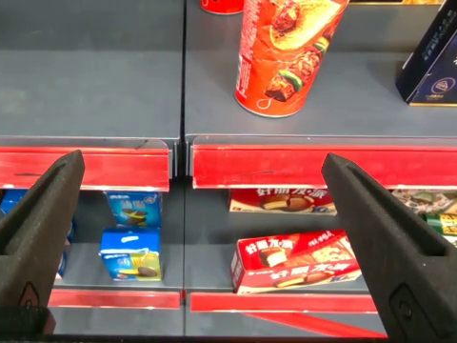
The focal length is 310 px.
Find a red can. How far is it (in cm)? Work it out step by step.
Pixel: (285, 57)
Edge pixels: (239, 52), (322, 59)
Span in the image = √((322 - 239)² + (59 - 52)²) = 83 px
Real span ≈ 6.6 cm
Depth = focal length × real span / span in the image = 310 × 6.6 / 83 = 24.7 cm
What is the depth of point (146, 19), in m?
0.391
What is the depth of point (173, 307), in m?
0.588
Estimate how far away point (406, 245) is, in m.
0.080
